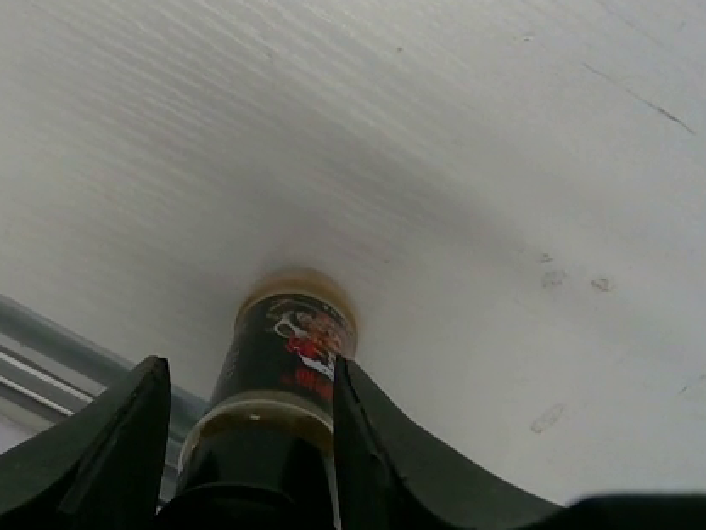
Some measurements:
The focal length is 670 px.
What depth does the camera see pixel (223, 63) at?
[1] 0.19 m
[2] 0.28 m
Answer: [1]
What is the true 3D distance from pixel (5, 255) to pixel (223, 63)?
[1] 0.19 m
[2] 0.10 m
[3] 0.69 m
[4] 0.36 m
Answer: [2]
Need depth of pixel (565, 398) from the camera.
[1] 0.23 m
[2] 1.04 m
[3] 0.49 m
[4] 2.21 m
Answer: [1]
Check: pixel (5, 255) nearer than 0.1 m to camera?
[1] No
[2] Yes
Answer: [1]
